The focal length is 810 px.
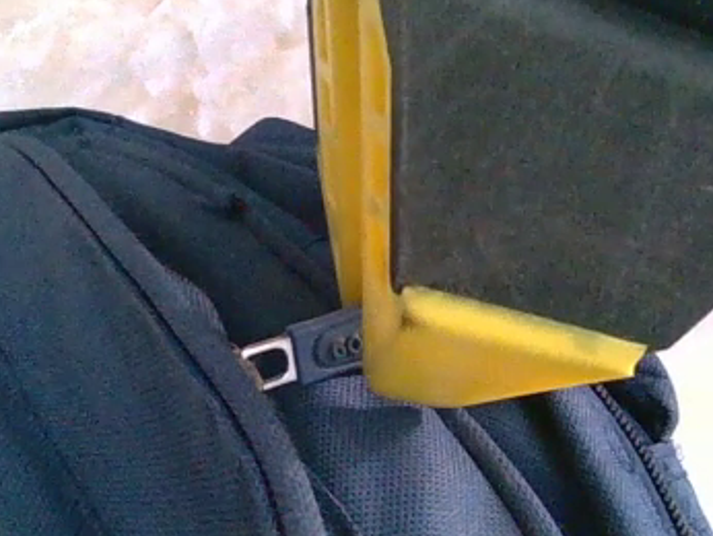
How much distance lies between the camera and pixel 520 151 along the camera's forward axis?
0.283ft

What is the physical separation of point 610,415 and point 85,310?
3.74 inches

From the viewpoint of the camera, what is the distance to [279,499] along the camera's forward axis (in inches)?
3.62

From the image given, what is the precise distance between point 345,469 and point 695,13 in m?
0.07

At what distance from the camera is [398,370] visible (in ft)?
0.35

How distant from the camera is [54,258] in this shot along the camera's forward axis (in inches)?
5.74

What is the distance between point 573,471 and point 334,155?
6.6 cm

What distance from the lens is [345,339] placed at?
131 millimetres

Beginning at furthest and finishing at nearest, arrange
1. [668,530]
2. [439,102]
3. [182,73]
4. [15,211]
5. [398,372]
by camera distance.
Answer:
1. [182,73]
2. [15,211]
3. [668,530]
4. [398,372]
5. [439,102]

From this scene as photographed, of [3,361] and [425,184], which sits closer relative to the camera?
[425,184]

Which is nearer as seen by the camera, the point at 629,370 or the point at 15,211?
the point at 629,370

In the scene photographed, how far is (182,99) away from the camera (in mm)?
329

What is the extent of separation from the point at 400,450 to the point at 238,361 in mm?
30

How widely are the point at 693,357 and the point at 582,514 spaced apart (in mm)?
122

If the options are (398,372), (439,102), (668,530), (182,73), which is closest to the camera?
(439,102)

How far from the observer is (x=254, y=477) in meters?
0.10

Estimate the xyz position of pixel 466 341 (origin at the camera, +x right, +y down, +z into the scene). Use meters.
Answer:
(0.013, 0.009, 0.097)

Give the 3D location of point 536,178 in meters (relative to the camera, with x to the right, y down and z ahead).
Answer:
(0.019, -0.009, 0.088)

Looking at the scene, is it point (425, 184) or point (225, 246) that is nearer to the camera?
point (425, 184)

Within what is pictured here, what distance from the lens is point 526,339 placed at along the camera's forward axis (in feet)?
0.32

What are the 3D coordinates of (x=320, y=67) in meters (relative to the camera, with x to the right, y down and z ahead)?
(-0.006, -0.033, 0.139)

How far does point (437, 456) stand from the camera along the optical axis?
12.5 cm
